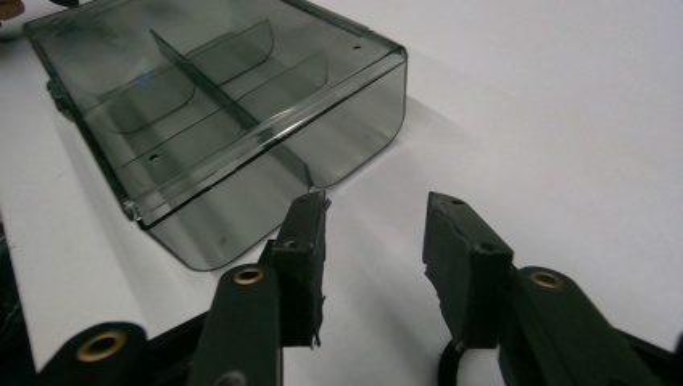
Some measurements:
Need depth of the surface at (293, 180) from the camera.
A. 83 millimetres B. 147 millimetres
B. 147 millimetres
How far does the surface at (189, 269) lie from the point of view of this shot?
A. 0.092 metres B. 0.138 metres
B. 0.138 metres
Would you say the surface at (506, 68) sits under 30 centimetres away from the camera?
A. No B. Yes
B. Yes
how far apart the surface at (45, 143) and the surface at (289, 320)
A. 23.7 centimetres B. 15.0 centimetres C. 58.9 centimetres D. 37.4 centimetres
A. 23.7 centimetres
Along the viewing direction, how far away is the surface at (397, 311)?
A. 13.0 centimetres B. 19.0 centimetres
A. 13.0 centimetres
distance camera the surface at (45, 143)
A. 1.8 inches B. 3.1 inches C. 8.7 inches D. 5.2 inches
C. 8.7 inches
